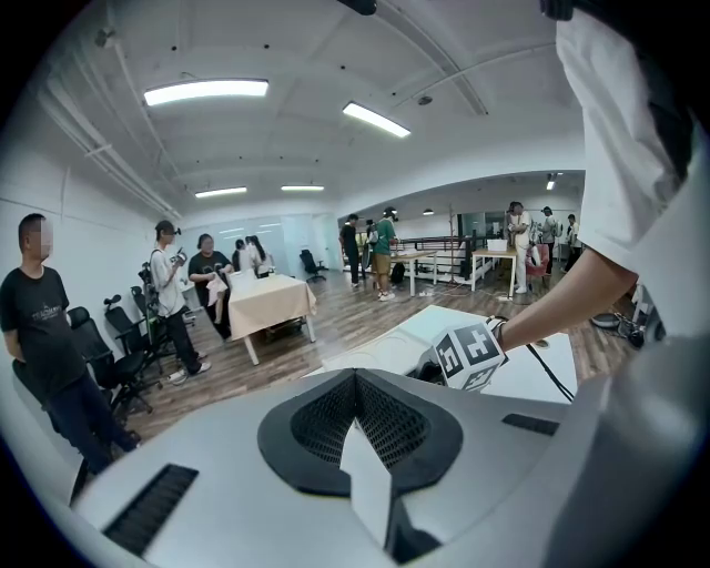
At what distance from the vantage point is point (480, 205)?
5238 millimetres

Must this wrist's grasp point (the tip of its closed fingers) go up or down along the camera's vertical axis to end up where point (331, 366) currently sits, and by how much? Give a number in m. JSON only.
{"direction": "down", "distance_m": 0.128}

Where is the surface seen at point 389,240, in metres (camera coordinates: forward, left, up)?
(2.838, -0.626, 0.808)

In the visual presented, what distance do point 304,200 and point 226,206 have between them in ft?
8.12

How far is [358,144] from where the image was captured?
3.50 m

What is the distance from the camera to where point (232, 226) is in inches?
159.78

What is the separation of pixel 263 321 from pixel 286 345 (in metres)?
0.58

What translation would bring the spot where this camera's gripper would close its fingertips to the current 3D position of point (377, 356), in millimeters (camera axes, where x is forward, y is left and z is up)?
(270, -48, -115)

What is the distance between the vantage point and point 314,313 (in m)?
1.90

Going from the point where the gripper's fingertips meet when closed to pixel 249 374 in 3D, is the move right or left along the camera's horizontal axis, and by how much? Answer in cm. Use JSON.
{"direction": "left", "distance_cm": 110.8}

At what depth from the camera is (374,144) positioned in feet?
11.55

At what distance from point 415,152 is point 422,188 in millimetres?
856

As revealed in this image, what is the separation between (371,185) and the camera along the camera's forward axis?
4.36m

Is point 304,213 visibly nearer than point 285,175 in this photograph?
No

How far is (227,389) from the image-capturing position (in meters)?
1.24

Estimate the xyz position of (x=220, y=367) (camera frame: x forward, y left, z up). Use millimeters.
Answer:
(1551, 1574, -961)

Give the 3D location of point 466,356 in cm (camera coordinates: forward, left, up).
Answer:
(17.1, -13.5, -8.5)

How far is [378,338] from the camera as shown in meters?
0.44

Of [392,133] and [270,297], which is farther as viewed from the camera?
[392,133]

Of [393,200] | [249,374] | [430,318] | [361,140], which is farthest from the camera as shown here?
[393,200]

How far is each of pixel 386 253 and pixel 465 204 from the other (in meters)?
5.45

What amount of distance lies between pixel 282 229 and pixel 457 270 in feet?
17.28

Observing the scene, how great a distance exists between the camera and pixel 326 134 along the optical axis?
2946 millimetres

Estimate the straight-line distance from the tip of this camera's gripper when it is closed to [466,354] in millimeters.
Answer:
146

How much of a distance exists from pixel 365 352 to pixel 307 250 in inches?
217.58

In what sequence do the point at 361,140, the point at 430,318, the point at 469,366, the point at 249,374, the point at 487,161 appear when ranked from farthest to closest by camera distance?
the point at 361,140 → the point at 487,161 → the point at 249,374 → the point at 430,318 → the point at 469,366

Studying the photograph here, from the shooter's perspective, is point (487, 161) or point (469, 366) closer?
point (469, 366)
